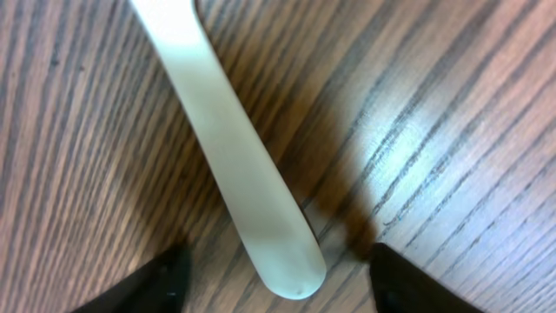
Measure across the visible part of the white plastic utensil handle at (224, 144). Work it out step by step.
True size ≈ 1.6 cm
Edges: (205, 155), (254, 130)
Size in pixels = sqrt((254 - 205)^2 + (155 - 130)^2) = 55 px
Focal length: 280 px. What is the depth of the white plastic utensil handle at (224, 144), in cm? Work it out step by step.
Distance = focal length * true size / size in pixels = 280 * 1.6 / 55 = 8.1 cm
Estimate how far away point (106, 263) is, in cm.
9.6
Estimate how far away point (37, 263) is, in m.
0.095
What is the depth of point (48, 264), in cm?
9.5
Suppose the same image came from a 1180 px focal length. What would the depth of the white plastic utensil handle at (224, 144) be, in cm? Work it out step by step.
Distance = focal length * true size / size in pixels = 1180 * 1.6 / 55 = 34.3 cm
